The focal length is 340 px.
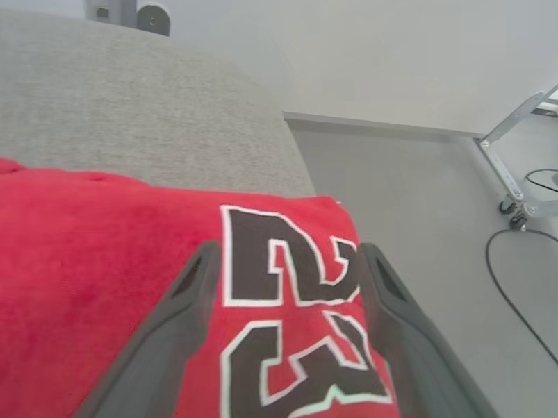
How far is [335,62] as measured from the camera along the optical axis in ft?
2.133

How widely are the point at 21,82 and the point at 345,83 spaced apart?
0.610m

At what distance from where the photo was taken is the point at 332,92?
0.715 metres

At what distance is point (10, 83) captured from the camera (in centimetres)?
19.8

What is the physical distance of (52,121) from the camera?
19.3cm

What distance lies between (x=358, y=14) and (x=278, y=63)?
160mm

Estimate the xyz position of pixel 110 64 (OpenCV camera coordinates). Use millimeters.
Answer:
(-121, -104, 242)

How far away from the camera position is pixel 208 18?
0.503m

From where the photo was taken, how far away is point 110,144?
0.199 metres

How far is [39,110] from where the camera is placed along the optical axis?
0.637ft

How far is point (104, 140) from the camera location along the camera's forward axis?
0.199m

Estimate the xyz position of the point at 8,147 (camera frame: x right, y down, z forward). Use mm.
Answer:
(-139, -32, 174)

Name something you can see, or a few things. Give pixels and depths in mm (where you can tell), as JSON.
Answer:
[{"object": "garment", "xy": [13, 276]}, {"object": "table", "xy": [13, 96], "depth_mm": 193}]
